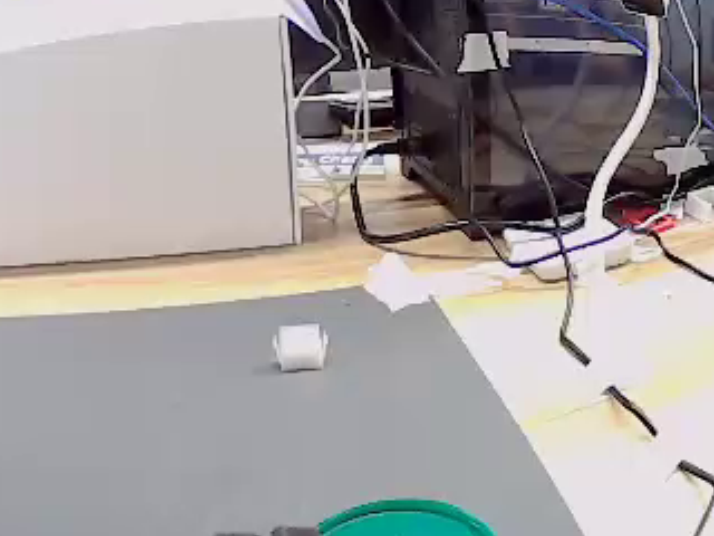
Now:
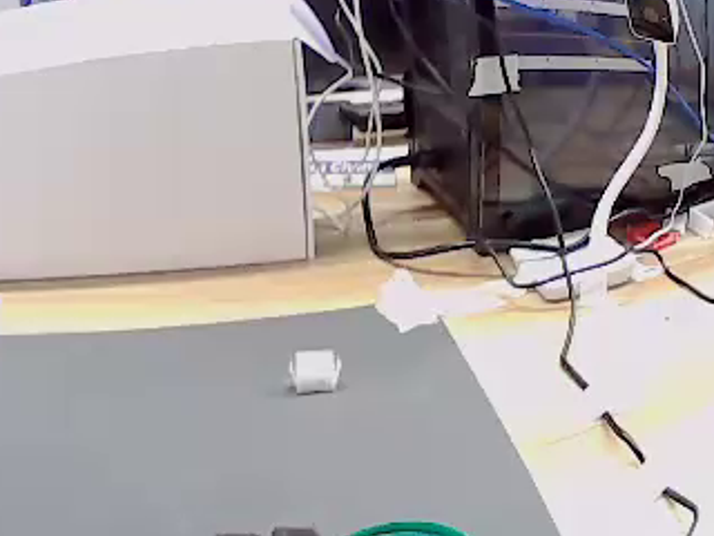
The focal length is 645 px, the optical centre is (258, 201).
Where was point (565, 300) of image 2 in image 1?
[562, 279]
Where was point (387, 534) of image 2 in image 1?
[381, 513]
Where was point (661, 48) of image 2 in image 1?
[653, 24]
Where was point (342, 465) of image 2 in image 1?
[332, 442]
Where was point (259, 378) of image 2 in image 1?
[245, 357]
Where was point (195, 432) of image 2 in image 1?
[176, 409]
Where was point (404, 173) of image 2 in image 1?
[393, 162]
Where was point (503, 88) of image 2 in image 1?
[492, 64]
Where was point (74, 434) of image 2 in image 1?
[51, 412]
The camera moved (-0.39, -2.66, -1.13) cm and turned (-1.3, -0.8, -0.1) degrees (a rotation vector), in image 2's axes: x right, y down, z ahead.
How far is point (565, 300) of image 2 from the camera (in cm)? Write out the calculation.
Match in image 1: (562, 279)
Lens distortion: too large to triangulate
Depth ≈ 42.9 cm
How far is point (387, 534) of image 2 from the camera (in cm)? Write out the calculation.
Match in image 1: (381, 513)
Lens distortion: too large to triangulate
Depth ≈ 24.9 cm
